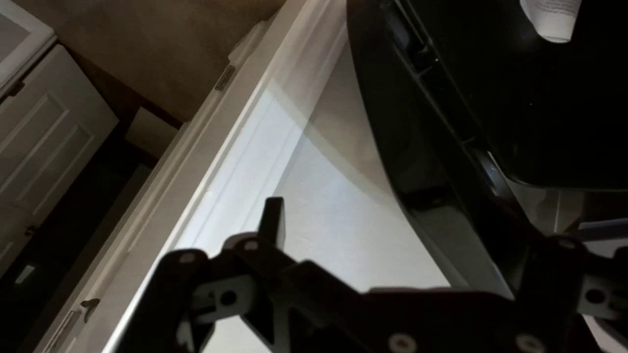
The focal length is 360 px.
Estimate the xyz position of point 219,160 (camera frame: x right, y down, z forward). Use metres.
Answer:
(-0.083, -0.015, 0.311)

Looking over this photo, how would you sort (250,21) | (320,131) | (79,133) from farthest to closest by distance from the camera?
(79,133) → (250,21) → (320,131)

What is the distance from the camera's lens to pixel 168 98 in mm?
1666

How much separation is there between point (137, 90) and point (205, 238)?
1667 mm

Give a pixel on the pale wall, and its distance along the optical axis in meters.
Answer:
(353, 221), 0.406 meters

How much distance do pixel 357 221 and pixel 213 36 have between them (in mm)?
1076

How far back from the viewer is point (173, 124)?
1835 millimetres

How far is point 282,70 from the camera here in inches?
14.03

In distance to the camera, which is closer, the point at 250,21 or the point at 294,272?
the point at 294,272

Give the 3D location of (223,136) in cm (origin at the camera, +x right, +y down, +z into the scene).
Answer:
(-8.4, -3.7, 32.9)

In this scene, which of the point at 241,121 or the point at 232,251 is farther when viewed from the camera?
the point at 241,121

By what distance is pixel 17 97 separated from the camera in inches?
56.86

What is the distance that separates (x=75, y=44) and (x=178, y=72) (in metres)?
0.498

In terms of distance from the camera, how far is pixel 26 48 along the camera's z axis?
1473mm

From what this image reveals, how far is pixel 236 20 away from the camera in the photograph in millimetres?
1153

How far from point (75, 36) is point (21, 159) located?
56.4cm

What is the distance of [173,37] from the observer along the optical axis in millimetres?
1317

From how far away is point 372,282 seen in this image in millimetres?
414
